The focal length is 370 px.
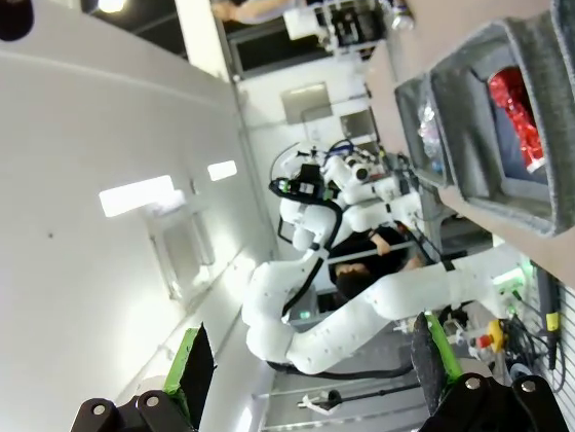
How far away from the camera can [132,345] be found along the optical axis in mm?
2273

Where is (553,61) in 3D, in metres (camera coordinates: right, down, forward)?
(0.238, -0.142, 0.255)

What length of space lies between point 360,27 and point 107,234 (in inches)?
178.88

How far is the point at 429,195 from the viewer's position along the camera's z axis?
6.081 feet

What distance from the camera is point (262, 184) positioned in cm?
661.9

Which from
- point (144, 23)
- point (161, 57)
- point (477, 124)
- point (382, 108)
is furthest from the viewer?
point (144, 23)

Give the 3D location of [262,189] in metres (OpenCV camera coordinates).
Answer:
(-0.442, -0.461, 6.572)

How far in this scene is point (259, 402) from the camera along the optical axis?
12.490 ft

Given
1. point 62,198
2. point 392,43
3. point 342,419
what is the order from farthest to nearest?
1. point 342,419
2. point 62,198
3. point 392,43

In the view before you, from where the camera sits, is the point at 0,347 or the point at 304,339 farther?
the point at 0,347

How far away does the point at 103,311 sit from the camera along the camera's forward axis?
210.5cm

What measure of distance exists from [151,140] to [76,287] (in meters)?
1.737

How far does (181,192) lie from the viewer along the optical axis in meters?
3.610

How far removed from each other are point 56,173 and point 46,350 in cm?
104.5

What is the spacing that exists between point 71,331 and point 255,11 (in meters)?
2.950

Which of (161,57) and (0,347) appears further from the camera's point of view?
(161,57)

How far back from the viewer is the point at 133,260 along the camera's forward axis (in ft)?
8.494

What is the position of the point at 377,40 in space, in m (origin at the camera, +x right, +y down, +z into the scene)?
(1.303, -2.564, 4.971)

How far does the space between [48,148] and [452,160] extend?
2.216 m

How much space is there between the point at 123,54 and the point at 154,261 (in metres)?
1.908

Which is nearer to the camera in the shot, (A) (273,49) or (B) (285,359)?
(B) (285,359)

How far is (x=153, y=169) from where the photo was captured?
10.470ft

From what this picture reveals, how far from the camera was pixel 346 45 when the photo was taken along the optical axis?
5.120 meters
